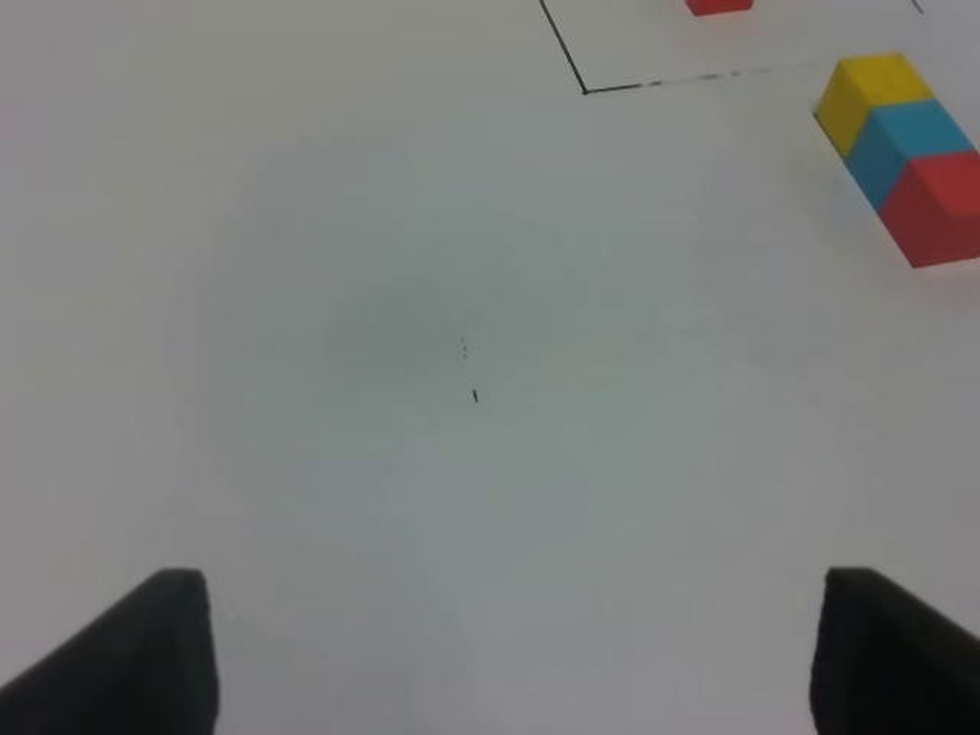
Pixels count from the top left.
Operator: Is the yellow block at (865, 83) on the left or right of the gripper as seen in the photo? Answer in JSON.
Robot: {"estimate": "right"}
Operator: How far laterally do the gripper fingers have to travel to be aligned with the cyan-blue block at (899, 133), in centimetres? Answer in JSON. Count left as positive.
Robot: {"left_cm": -19.8}
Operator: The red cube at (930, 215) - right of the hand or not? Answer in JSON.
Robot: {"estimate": true}
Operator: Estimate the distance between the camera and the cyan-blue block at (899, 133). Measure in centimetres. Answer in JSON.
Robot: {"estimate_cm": 46.6}
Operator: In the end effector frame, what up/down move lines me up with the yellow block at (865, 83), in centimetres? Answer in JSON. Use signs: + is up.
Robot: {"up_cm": 2.3}
